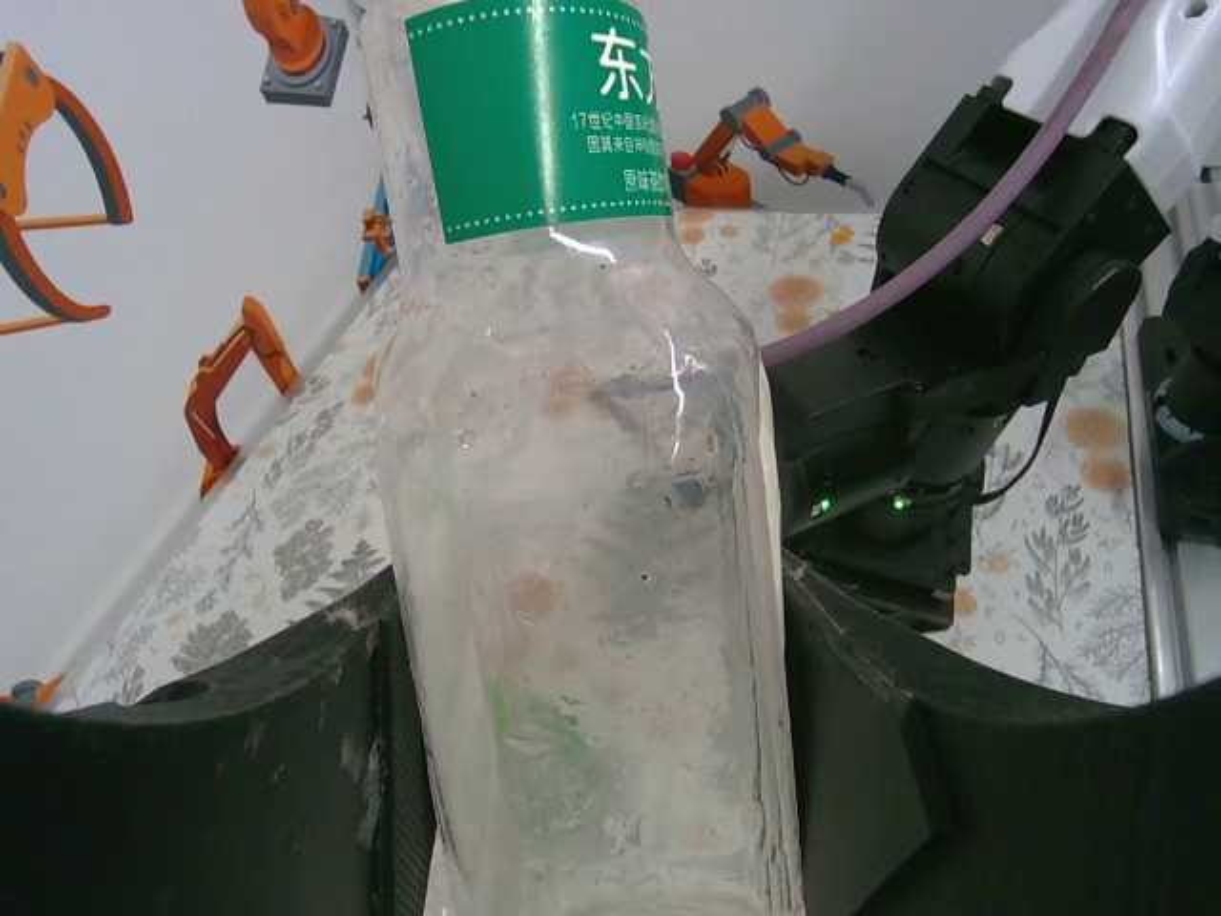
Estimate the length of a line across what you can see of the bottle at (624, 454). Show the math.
Physical size ~ 5.3 cm
Endpoints: (378, 470), (770, 446)
Size in the image = sqrt((770 - 378)**2 + (470 - 446)**2) = 393 px
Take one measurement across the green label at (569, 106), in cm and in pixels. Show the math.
Physical size ~ 3.1 cm
Endpoints: (424, 127), (654, 95)
Size in the image = sqrt((654 - 424)**2 + (127 - 95)**2) = 232 px
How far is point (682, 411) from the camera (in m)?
0.09
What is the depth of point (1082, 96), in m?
0.23
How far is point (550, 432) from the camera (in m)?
0.09
